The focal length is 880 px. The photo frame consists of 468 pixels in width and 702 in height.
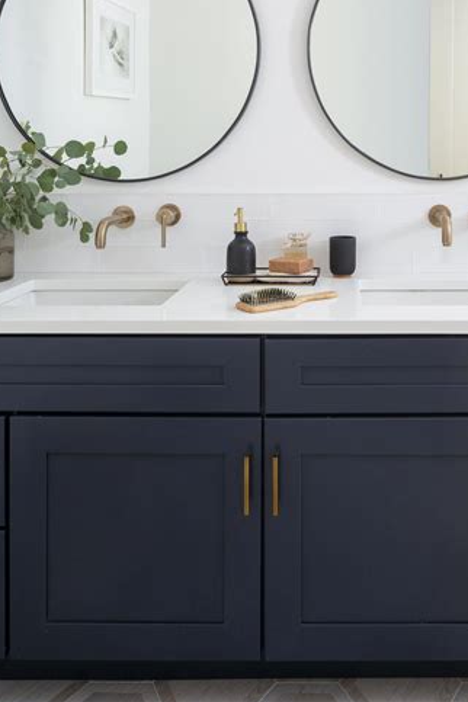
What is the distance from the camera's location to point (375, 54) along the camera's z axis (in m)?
2.45

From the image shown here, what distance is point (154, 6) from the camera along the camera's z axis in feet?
8.08

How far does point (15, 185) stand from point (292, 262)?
0.76 meters

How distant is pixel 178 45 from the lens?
2475 millimetres

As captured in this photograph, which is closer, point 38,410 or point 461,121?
point 38,410

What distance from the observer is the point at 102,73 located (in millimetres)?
2486

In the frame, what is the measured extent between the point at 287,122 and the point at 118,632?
1.46 m

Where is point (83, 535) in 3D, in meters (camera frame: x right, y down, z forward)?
(-0.33, 0.40, 1.95)

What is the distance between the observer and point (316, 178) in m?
2.55

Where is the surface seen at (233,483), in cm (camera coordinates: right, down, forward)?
(0, 29, 192)

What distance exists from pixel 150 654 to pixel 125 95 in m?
1.51

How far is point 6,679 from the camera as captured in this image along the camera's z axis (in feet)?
6.85

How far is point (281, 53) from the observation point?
2.50 metres

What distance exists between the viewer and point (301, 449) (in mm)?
1906

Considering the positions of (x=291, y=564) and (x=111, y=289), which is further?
(x=111, y=289)

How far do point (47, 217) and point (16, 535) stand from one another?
101cm

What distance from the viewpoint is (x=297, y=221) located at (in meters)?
2.55

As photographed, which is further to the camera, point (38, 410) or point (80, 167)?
point (80, 167)

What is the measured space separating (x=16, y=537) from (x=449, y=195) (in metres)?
1.51

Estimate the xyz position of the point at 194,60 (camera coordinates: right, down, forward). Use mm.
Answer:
(-115, -835, 2481)

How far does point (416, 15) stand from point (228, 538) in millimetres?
1542
